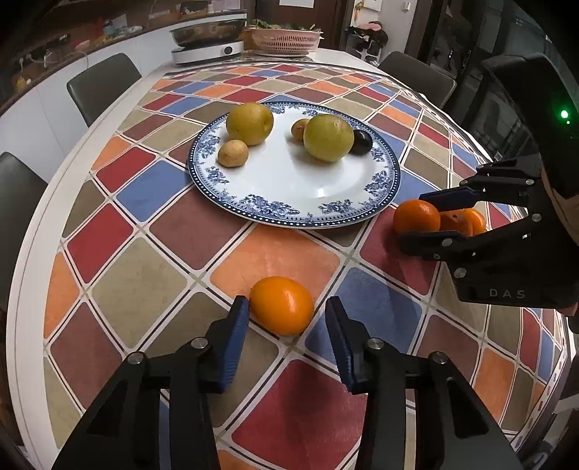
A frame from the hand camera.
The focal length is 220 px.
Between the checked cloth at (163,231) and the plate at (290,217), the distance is 0.102 meters.
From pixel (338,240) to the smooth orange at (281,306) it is 0.077 meters.
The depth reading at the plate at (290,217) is 0.158 meters.
